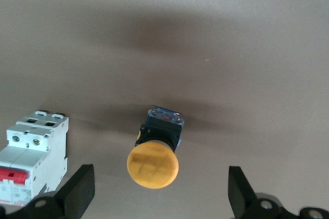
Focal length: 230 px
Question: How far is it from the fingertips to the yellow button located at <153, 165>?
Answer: 0.008 m from the fingertips.

